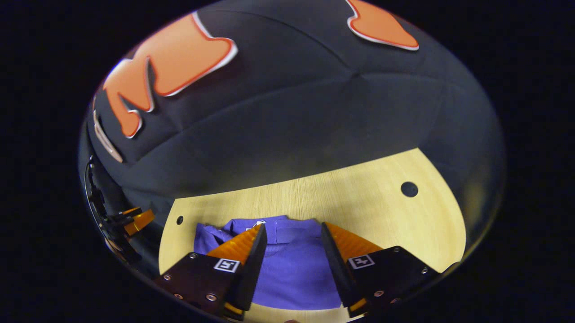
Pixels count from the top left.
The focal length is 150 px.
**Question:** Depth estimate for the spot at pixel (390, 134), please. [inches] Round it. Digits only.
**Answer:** 11

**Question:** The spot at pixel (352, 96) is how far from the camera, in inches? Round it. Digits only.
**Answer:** 8

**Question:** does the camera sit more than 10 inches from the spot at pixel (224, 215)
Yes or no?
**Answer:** yes

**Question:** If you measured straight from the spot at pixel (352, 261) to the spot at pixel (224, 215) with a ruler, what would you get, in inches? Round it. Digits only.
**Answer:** 18

